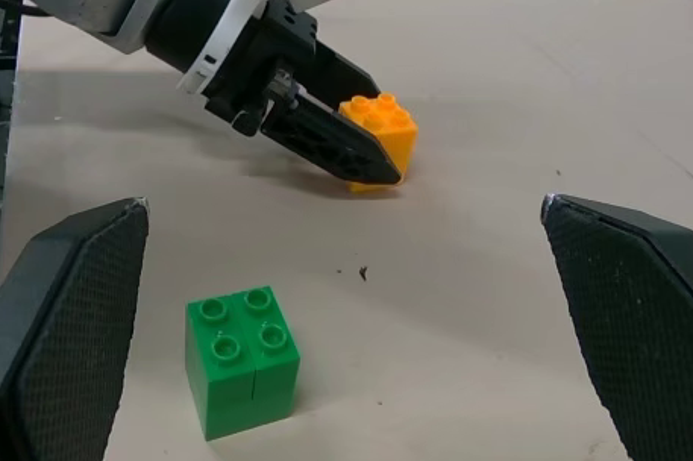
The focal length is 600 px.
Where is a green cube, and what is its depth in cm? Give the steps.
Location: (244, 361)
Endpoints: (224, 295), (260, 425)
Size in pixels = √((260 - 224)² + (425 - 295)²) = 135 px
True size ≈ 4.5 cm
Depth = focal length · true size / size in pixels = 600 · 4.5 / 135 = 20.0 cm
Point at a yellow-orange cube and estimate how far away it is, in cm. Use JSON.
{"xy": [385, 125], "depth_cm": 30.0}
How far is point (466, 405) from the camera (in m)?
0.217
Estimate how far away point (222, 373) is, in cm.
18.1
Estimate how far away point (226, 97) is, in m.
0.277
